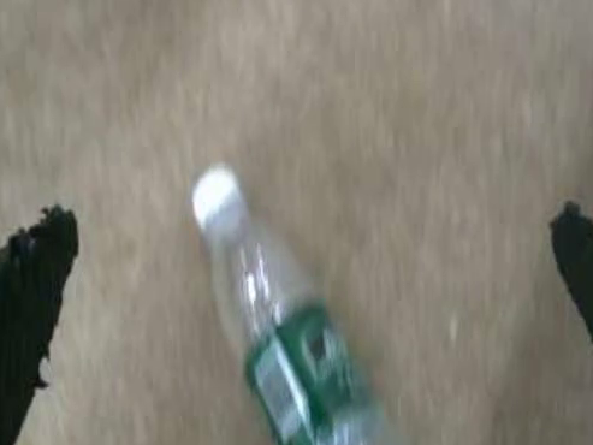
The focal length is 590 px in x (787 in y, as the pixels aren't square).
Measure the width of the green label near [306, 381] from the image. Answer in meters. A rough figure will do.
~0.05 m
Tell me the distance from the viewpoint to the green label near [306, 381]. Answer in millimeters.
~318 mm
